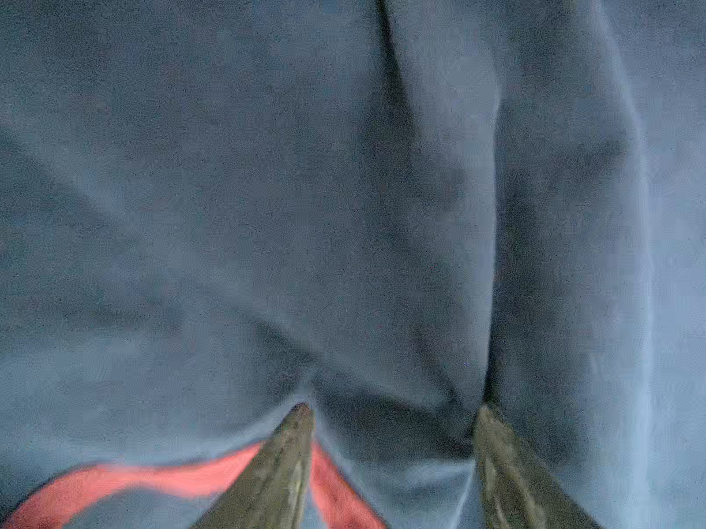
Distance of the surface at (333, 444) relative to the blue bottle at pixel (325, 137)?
There isn't a blue bottle in this view.
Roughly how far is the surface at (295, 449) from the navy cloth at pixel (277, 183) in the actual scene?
2.8 inches
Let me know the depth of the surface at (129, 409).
4.3 inches
